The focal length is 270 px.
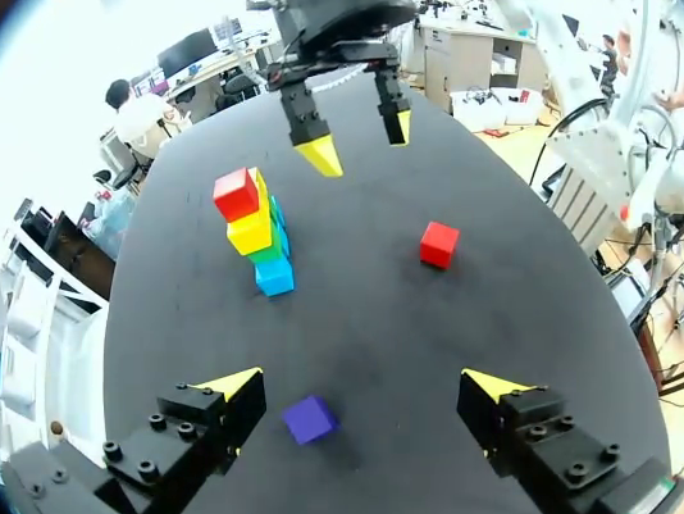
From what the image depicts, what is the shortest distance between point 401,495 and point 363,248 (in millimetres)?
245

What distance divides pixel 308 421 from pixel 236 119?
0.678 meters

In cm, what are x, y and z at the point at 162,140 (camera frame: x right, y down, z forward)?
(-136.4, -89.6, 156.3)

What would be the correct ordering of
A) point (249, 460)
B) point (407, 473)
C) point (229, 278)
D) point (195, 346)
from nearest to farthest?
1. point (407, 473)
2. point (249, 460)
3. point (195, 346)
4. point (229, 278)

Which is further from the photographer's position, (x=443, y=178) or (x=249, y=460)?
(x=443, y=178)

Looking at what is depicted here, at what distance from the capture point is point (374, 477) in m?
0.161

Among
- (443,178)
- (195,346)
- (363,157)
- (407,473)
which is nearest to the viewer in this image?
(407,473)

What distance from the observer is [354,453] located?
176mm

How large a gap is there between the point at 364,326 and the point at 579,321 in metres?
0.229

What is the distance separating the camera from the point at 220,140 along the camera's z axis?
53.6cm

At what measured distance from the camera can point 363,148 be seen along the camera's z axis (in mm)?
401

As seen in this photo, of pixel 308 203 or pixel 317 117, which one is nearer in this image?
pixel 317 117

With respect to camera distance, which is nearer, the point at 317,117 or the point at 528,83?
the point at 317,117

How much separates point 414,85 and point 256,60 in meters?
1.486

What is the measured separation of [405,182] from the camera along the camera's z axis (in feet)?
1.109

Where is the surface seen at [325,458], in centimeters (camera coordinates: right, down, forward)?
(-1.6, 16.5, 17.7)

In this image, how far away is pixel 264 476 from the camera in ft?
0.564

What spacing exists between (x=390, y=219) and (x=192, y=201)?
0.340m

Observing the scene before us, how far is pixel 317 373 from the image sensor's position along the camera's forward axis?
0.729 feet

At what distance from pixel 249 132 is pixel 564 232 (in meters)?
0.600

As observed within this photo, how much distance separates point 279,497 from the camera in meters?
0.158

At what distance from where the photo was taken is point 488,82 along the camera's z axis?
159.2 centimetres

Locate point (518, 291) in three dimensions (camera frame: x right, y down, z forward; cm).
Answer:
(17.5, 3.2, 22.7)
